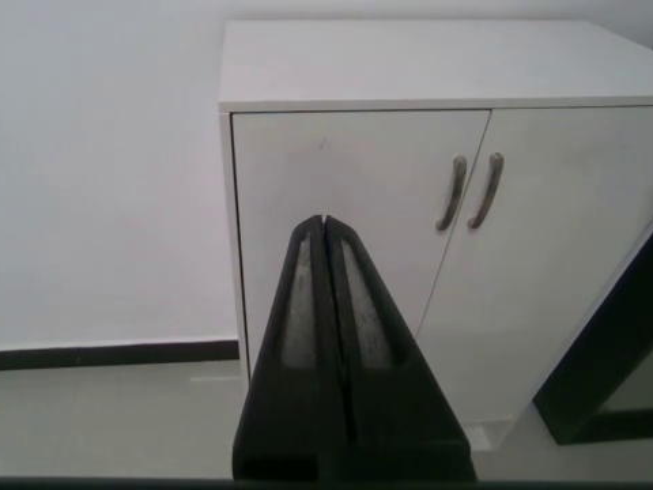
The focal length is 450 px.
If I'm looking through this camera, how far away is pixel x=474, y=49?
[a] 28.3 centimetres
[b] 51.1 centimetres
b
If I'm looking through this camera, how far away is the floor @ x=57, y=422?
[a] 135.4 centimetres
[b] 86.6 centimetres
b
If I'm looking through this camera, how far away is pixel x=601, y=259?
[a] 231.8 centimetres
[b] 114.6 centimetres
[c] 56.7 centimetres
c
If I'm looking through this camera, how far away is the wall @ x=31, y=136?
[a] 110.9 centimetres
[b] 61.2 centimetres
b
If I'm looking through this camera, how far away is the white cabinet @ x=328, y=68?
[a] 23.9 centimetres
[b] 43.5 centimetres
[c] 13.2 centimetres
b
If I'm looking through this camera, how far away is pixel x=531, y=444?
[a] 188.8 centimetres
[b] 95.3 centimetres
b
